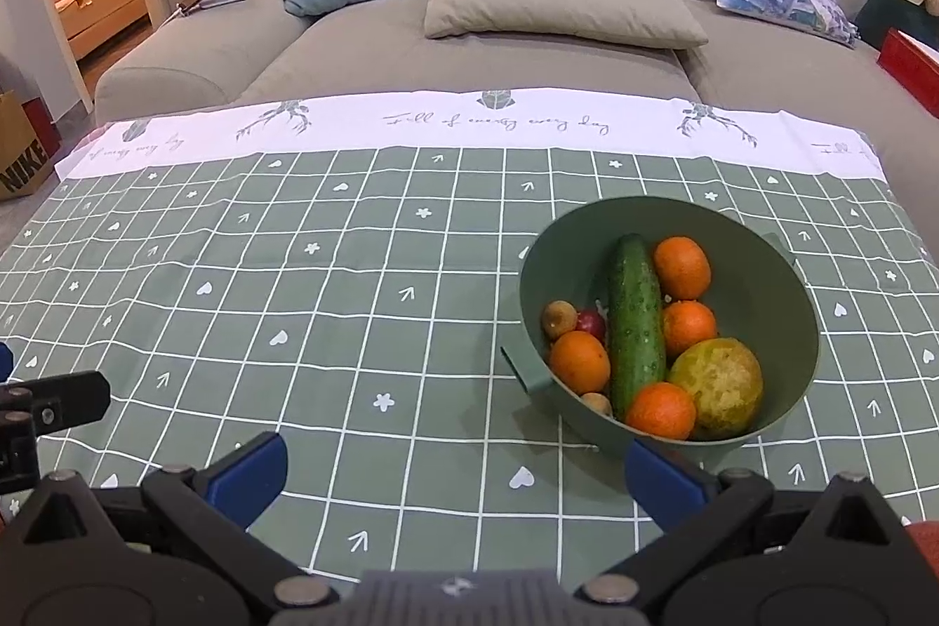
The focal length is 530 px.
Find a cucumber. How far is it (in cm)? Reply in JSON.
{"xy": [635, 339], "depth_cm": 31.8}
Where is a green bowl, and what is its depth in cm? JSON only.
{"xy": [756, 295], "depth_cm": 33.1}
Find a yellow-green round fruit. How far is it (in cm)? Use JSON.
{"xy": [717, 371], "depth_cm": 27.9}
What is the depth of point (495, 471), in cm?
31.2
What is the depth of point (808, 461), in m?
0.292
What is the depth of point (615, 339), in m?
0.326
